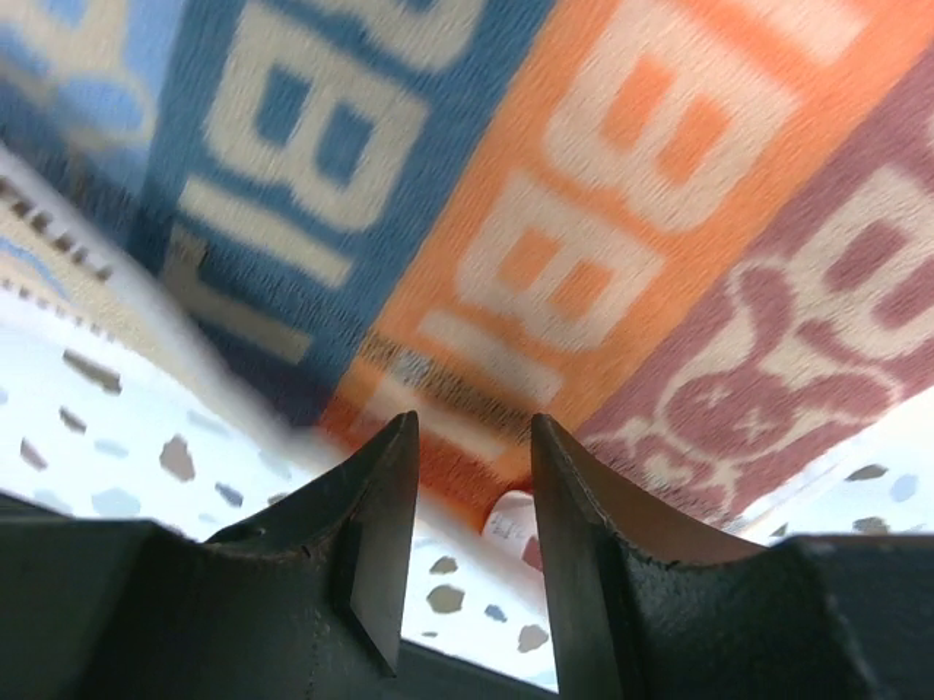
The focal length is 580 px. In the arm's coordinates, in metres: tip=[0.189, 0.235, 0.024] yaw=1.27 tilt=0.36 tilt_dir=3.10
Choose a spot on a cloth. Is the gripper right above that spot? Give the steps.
Cloth: at (637, 219)
Going straight down, the gripper lands at: (476, 407)
Offset right in the picture ≈ 0.036 m
Offset up in the picture ≈ 0.053 m
Picture right, in the arm's axes = (cos(yaw), sin(yaw)) = (cos(1.27), sin(1.27)) = (0.296, 0.955)
Picture up, in the arm's axes = (-sin(yaw), cos(yaw)) = (-0.955, 0.296)
Move = offset right · picture right + offset up · picture up = 0.036 · (0.296, 0.955) + 0.053 · (-0.955, 0.296) = (-0.040, 0.050) m
Target = tip + move = (0.189, 0.235) + (-0.040, 0.050) = (0.149, 0.285) m
Distance to move = √((-0.040)² + 0.050²) = 0.064 m
Lined up (within 0.02 m)? 0.064 ≥ 0.02, so no
